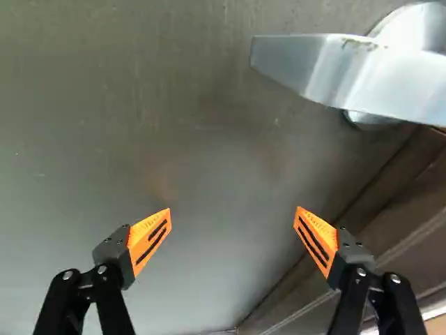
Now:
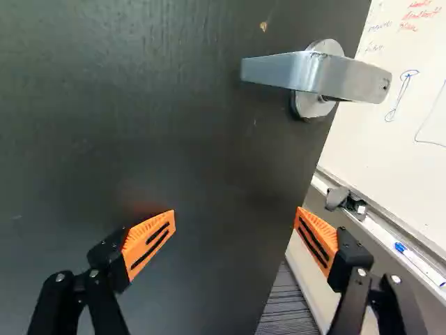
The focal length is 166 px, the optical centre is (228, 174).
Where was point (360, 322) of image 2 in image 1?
on the gripper
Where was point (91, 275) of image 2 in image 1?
on the gripper
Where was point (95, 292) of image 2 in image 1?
on the gripper
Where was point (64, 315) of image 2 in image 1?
on the gripper
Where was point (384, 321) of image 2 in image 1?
on the gripper
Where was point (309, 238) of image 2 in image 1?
on the gripper
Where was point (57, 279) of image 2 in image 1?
on the gripper
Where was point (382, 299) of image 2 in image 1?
on the gripper
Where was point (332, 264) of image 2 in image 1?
on the gripper
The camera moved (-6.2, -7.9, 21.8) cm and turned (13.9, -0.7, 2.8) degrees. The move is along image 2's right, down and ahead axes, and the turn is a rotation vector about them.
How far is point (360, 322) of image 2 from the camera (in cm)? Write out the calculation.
Same point in image 1: it moves with the camera, so can't triangulate
Estimated depth ≈ 7.6 cm
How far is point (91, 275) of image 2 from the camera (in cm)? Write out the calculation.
Same point in image 1: it moves with the camera, so can't triangulate
Estimated depth ≈ 9.9 cm
